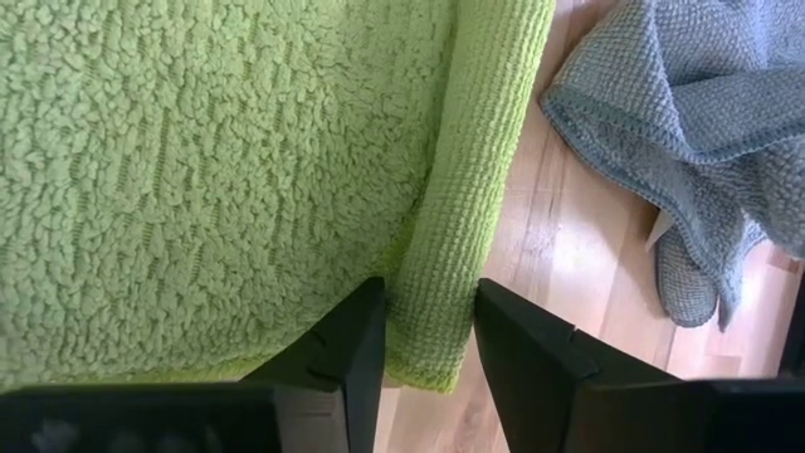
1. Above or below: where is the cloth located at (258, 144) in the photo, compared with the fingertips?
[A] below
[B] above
B
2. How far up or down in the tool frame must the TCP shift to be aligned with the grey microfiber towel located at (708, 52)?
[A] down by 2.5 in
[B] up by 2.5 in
B
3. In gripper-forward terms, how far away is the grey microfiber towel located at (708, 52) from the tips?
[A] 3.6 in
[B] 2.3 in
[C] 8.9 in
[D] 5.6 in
B
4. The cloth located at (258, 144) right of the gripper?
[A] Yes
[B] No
B
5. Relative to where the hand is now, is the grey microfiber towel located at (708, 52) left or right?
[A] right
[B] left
A
